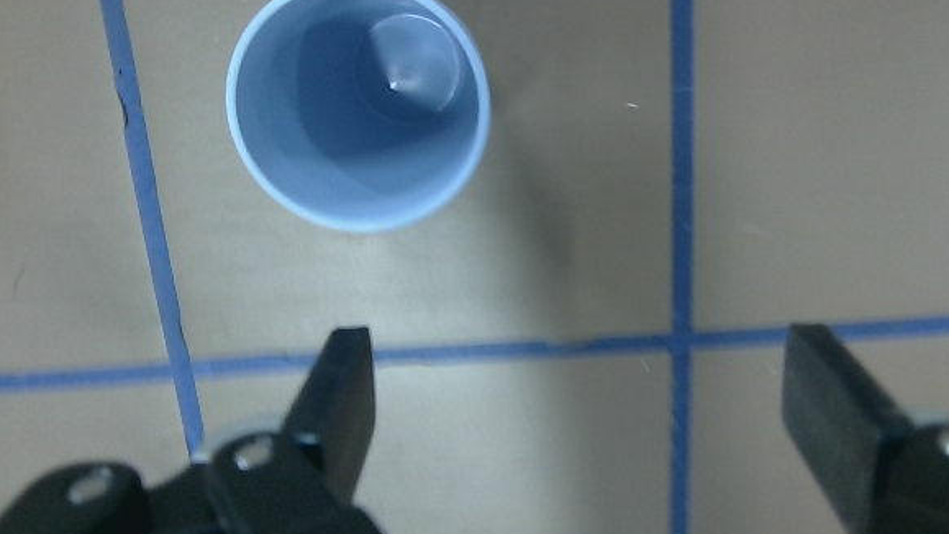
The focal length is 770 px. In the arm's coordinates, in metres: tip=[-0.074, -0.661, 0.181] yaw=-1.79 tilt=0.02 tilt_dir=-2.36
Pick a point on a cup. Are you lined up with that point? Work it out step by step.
Cup: pixel (358, 104)
Going straight down, the gripper lands at: (551, 160)
Offset right in the picture ≈ -0.081 m
Offset up in the picture ≈ 0.028 m
Picture right, in the arm's axes = (cos(yaw), sin(yaw)) = (cos(-1.79), sin(-1.79)) = (-0.217, -0.976)
Picture up, in the arm's axes = (-sin(yaw), cos(yaw)) = (0.976, -0.217)
Move = offset right × picture right + offset up × picture up = -0.081 × (-0.217, -0.976) + 0.028 × (0.976, -0.217) = (0.045, 0.073) m
Goal = tip + move = (-0.074, -0.661) + (0.045, 0.073) = (-0.029, -0.588) m
Length of the move = √(0.045² + 0.073²) = 0.086 m
Lined up (within 0.02 m)? 0.086 ≥ 0.02, so no
